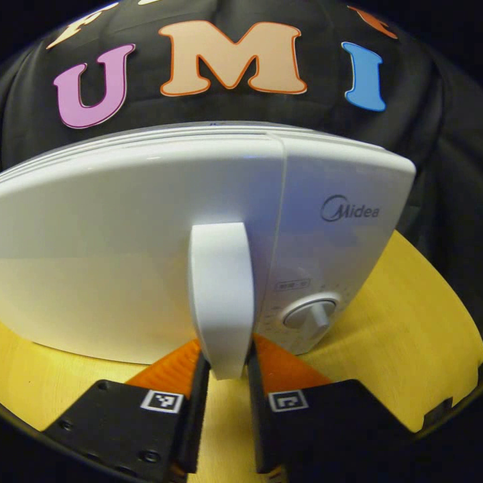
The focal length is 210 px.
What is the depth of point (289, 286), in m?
0.104
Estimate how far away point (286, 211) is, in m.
0.074
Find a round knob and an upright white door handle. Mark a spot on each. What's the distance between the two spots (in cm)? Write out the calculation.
Round knob: pixel (311, 313), depth ≈ 11.5 cm
Upright white door handle: pixel (219, 288), depth ≈ 6.7 cm
Difference in the image plane ≈ 6.0 cm
Depth difference = 11.5 - 6.7 = 4.8 cm
Straight-line distance = √(difference in the image plane² + depth difference²) = √(6.0² + 4.8²) = 7.7 cm
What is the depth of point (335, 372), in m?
0.186
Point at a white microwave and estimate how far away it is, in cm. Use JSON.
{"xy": [120, 248], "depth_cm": 8.2}
